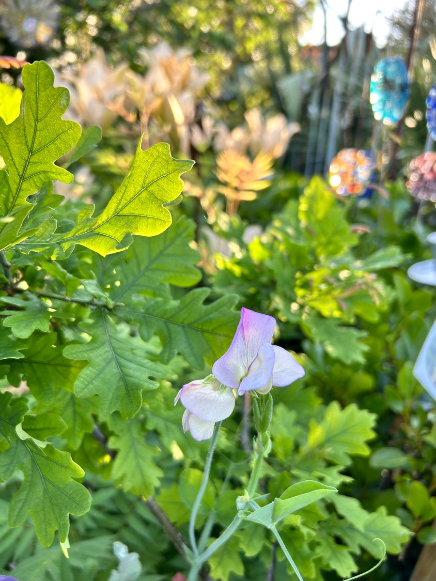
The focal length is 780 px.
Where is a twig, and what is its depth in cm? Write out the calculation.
Pixel: (64, 298)
Opposite edges: (13, 288), (120, 304)
Size in the image = sqrt((120 - 13)^2 + (304 - 288)^2) = 108 px
Actual size: about 5.6 cm
Depth = focal length * actual size / size in the image = 780 * 5.6 / 108 = 40.4 cm
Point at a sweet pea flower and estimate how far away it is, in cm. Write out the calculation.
Pixel: (255, 357)
Opposite edges: (241, 310), (267, 392)
Size in the image = sqrt((267 - 241)^2 + (392 - 310)^2) = 86 px
Actual size: about 3.9 cm
Depth = focal length * actual size / size in the image = 780 * 3.9 / 86 = 35.4 cm
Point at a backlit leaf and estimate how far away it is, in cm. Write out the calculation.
Pixel: (132, 204)
Opposite edges: (64, 248), (183, 160)
Size in the image = sqrt((183 - 64)^2 + (248 - 160)^2) = 148 px
Actual size: about 6.9 cm
Depth = focal length * actual size / size in the image = 780 * 6.9 / 148 = 36.4 cm
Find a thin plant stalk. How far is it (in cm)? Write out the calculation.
Pixel: (203, 488)
Opposite edges: (194, 552), (218, 421)
Size in the image = sqrt((218 - 194)^2 + (552 - 421)^2) = 133 px
Actual size: about 6.7 cm
Depth = focal length * actual size / size in the image = 780 * 6.7 / 133 = 39.3 cm
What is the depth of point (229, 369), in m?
0.35
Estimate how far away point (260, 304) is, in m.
0.70
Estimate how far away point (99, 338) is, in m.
0.38
